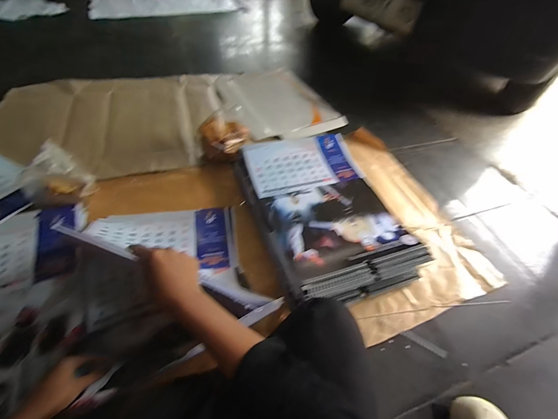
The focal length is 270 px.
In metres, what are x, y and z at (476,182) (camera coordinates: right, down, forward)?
(0.817, -0.111, 1.116)

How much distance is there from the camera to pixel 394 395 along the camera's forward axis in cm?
58.9

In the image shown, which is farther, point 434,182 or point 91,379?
point 434,182

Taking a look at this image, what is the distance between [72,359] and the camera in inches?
17.87

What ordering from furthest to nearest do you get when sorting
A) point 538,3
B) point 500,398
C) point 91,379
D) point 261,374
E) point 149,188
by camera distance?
point 538,3 > point 149,188 > point 500,398 > point 91,379 > point 261,374

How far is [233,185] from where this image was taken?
97.6 cm

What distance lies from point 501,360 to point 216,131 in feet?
3.44

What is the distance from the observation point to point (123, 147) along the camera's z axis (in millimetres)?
1043

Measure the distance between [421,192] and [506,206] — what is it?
15.39 inches

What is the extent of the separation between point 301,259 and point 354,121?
0.88 meters

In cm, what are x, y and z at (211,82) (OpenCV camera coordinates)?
(-34.6, -64.9, 138.4)

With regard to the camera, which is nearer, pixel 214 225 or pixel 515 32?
pixel 214 225

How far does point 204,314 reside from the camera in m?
0.38

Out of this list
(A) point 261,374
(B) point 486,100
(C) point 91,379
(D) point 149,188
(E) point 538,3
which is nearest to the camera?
(A) point 261,374

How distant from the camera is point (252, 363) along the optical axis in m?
0.32

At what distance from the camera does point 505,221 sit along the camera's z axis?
1.08 meters

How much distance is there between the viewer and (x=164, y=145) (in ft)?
3.69

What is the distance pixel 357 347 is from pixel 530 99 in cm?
163.2

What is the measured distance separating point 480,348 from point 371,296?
283 mm

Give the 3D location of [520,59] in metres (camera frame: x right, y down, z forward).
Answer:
(1.145, -0.714, 1.282)

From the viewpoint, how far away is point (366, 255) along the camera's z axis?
2.322ft

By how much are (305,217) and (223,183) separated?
350mm

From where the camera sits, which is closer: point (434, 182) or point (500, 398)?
point (500, 398)
